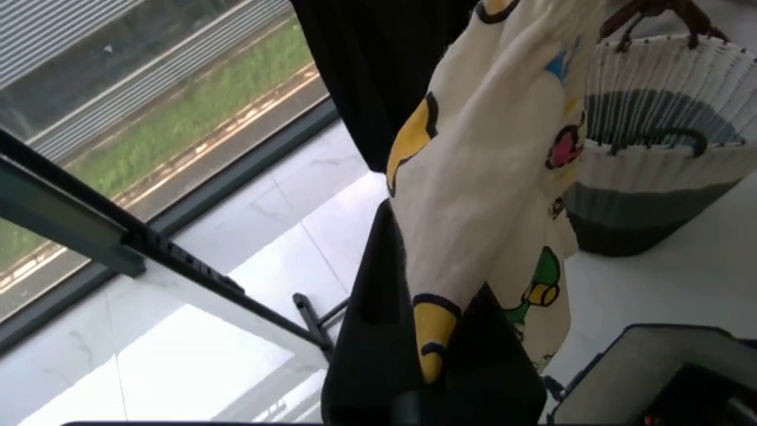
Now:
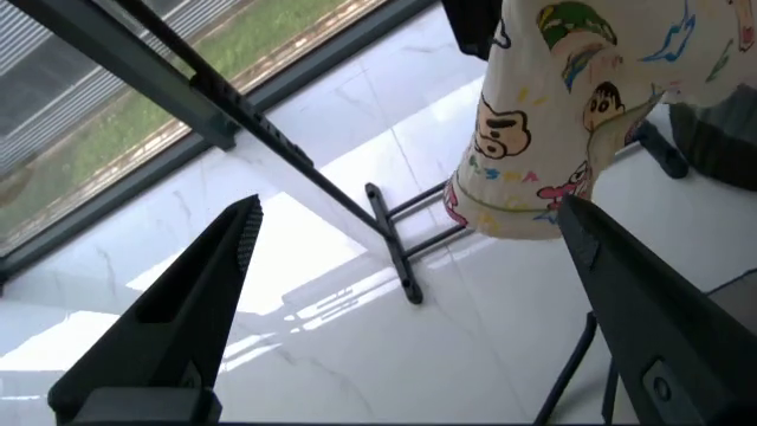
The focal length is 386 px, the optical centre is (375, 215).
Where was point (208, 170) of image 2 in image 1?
[115, 301]
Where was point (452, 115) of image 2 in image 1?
[365, 219]
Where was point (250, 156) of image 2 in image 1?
[164, 281]
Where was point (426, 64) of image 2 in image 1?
[335, 175]
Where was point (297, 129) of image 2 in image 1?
[214, 247]
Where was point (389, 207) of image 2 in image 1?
[320, 315]
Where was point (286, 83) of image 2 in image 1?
[199, 202]
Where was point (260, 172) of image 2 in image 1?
[176, 295]
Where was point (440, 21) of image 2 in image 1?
[344, 136]
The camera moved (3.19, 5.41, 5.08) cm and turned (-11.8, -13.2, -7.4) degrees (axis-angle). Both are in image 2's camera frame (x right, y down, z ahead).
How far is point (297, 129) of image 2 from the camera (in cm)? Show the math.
Match in image 1: (214, 247)
Lens distortion: small
Without the rotation = (214, 247) rotated by (11.8, 13.2, 7.4) degrees = (312, 153)
Disparity in y = 153 - 129 = 24 px
Pixels from centre = 153 - 215 = -62 px
Depth = (focal length × move down - pixels from centre × move ahead) / disparity = (386 × 5.41 - (-62) × 5.08) / 24 = (2088.26 - (-314.96)) / 24 = 2403.22 / 24 = 100.1 cm
